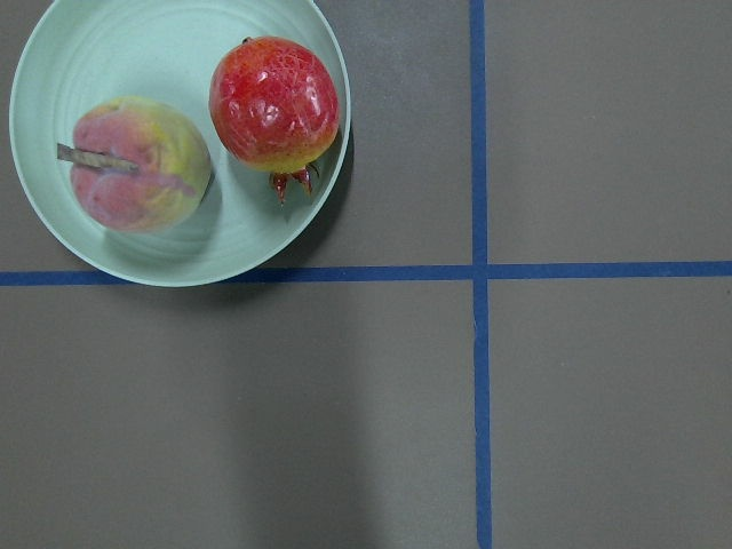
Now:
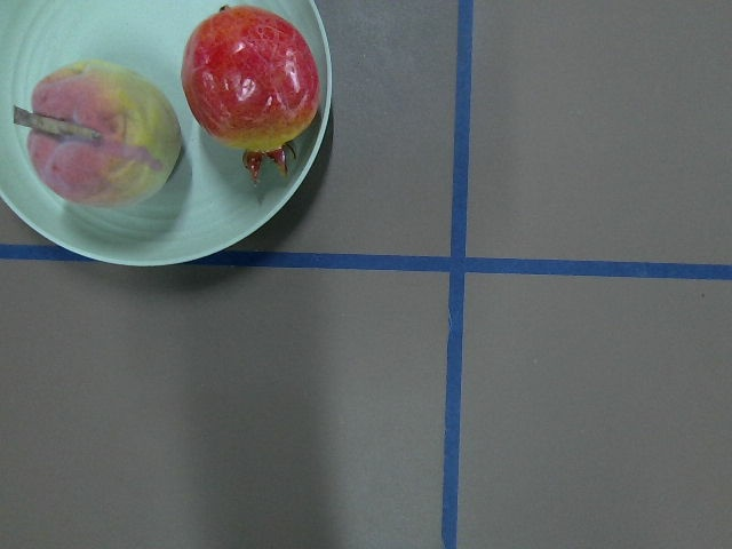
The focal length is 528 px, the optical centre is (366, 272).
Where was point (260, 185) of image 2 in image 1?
[286, 205]
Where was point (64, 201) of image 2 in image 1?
[105, 229]
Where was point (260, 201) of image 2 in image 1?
[287, 220]
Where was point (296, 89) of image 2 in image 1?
[317, 113]
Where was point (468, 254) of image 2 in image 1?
[490, 261]
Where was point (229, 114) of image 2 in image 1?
[255, 140]
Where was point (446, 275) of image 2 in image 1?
[469, 282]
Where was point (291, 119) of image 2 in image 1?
[313, 141]
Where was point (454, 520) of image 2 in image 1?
[489, 523]
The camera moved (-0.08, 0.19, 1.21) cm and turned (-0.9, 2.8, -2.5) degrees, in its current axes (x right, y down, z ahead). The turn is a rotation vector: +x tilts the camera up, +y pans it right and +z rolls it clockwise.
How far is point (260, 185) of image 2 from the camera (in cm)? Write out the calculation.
In image 1: (286, 205)
Lens distortion: small
Corrected for the turn = (286, 205) rotated by (0.9, -2.8, 2.5) degrees = (262, 192)
Parallax in y = 192 - 185 = 7 px, too small to triangulate
Depth by eye ~ 33.9 cm
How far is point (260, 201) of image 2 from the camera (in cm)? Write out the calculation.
In image 1: (287, 220)
Lens distortion: small
Corrected for the turn = (287, 220) rotated by (0.9, -2.8, 2.5) degrees = (263, 207)
Parallax in y = 207 - 201 = 6 px, too small to triangulate
Depth by eye ~ 33.4 cm
